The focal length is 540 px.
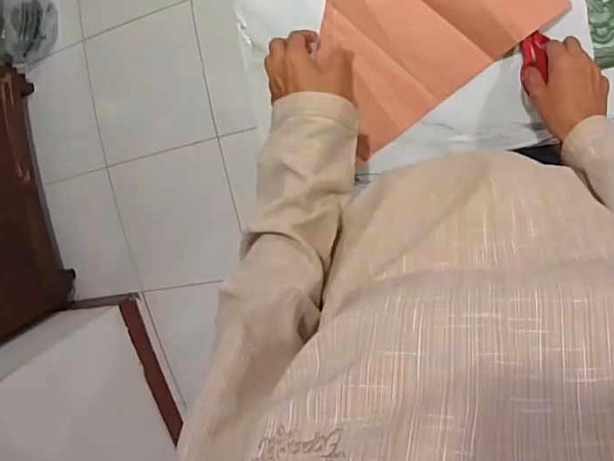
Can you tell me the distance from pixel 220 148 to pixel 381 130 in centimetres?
93.6

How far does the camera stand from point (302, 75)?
0.51m

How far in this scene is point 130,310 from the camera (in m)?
1.64

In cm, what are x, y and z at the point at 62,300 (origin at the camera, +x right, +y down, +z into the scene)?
(-83.3, 25.3, 169.2)

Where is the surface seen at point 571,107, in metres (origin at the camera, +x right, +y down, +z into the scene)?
(0.243, -0.111, 0.448)

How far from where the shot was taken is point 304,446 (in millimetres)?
217

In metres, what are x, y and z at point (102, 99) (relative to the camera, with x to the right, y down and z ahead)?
(-0.636, -0.372, 1.534)

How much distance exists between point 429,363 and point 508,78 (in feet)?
1.40

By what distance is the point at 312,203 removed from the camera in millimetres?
493

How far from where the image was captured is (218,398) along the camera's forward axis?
30.5 cm

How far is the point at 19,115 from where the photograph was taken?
152.1 cm

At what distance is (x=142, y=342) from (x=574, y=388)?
1607mm

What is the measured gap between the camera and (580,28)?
1.693ft

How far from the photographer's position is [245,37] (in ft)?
1.99

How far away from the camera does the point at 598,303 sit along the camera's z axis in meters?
0.22
